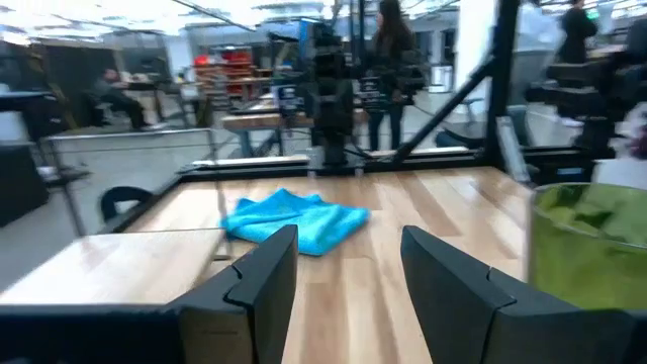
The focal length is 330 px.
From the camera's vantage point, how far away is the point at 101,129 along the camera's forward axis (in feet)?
15.806

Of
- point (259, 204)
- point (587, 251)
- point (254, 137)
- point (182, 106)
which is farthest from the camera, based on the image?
point (182, 106)

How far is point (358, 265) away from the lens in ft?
1.397

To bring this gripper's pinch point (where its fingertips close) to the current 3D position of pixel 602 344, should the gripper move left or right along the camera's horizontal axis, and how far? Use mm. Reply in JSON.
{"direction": "right", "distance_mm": 24}

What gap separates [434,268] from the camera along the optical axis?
8.2 centimetres

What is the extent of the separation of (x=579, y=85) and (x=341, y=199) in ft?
2.051

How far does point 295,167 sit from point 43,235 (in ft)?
9.644

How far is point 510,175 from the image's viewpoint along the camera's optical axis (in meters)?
0.690

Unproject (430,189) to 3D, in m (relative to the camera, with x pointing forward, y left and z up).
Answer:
(0.649, -0.207, -0.010)

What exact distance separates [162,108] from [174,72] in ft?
1.901

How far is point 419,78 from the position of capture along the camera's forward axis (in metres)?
0.560

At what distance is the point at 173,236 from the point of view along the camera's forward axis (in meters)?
0.431

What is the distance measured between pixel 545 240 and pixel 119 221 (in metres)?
0.619

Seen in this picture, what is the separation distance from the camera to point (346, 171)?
0.759 m

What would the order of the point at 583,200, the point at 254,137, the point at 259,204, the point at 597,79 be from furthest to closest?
the point at 254,137
the point at 597,79
the point at 259,204
the point at 583,200

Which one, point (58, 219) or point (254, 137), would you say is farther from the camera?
point (58, 219)

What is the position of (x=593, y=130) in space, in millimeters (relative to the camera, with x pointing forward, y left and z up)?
(738, -612, 122)

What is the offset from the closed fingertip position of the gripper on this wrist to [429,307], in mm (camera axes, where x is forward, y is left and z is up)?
(-24, -17, -13)

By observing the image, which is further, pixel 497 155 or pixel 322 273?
pixel 497 155

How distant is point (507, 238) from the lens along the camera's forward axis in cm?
46.3

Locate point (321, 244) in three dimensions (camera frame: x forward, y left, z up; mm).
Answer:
(460, 5, -83)

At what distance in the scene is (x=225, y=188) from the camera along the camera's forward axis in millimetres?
735

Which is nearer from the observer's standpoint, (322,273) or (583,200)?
(583,200)

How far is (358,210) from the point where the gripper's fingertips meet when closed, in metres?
0.440

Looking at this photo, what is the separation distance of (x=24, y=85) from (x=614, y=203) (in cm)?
512.1

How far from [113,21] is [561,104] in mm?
5702

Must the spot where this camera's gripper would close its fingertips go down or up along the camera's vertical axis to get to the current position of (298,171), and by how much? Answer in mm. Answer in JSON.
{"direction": "up", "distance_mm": 51}
